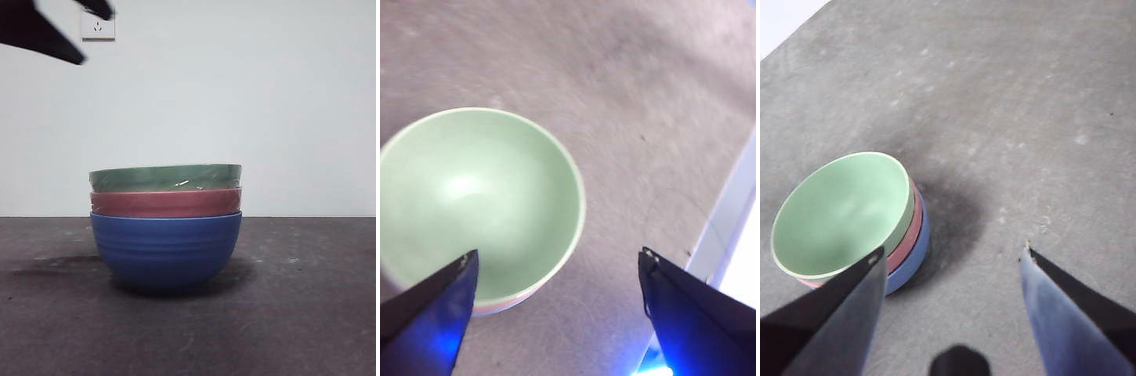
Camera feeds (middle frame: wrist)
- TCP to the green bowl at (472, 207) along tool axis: 20.6cm
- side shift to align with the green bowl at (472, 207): left by 8.5cm
